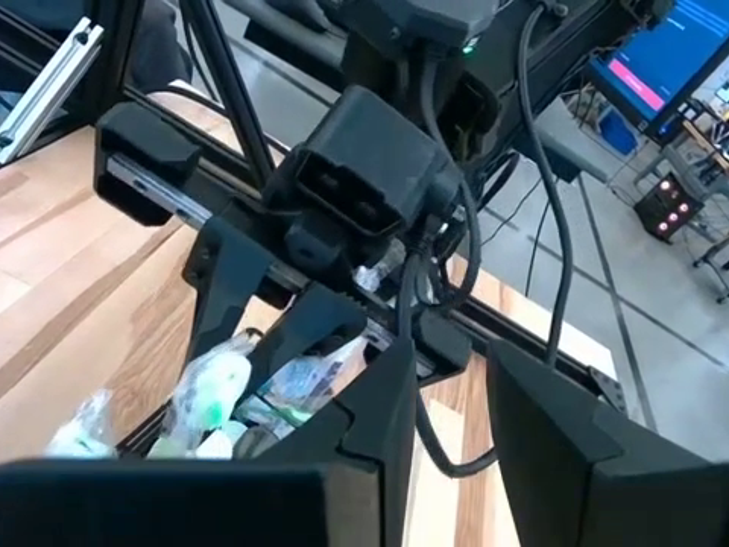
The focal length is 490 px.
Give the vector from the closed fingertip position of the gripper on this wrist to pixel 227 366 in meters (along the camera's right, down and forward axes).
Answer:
(-0.060, 0.009, 0.042)

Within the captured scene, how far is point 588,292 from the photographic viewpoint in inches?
117.46

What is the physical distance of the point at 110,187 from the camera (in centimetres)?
22.6

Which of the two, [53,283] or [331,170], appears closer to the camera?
[331,170]

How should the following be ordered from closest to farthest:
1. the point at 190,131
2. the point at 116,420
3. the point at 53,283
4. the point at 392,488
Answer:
the point at 392,488, the point at 116,420, the point at 53,283, the point at 190,131

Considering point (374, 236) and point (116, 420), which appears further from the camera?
point (116, 420)

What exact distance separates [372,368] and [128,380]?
1.139ft

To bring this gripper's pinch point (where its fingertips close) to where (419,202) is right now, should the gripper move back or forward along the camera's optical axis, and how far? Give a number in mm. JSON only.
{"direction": "forward", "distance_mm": 74}

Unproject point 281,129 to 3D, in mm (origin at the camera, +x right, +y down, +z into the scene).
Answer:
(-398, -700, 2451)

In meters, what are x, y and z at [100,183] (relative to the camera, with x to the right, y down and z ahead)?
(-0.113, -0.039, 0.222)

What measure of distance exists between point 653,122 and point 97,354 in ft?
2.538

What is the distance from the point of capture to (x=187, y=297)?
1.499ft

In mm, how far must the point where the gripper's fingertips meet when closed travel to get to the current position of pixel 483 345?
515

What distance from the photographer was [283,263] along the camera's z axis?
0.215m

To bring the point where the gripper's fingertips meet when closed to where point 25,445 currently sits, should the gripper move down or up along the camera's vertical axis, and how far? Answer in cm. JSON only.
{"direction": "down", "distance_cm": 8.9}

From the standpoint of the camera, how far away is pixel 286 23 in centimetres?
82.3

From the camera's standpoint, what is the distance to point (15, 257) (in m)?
0.405

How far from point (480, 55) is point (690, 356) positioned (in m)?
3.566

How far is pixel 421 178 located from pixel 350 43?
0.085 metres

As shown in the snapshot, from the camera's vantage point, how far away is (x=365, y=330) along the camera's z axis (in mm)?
233

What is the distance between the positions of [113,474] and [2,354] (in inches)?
15.42

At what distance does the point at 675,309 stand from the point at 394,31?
4.043m

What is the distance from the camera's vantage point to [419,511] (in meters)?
0.422

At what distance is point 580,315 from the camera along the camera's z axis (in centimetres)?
274.8

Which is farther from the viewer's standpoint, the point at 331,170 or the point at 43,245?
the point at 43,245

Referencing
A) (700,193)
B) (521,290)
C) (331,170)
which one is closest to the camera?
(331,170)

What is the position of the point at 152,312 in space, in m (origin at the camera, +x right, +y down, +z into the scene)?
(-0.177, 0.033, 0.430)
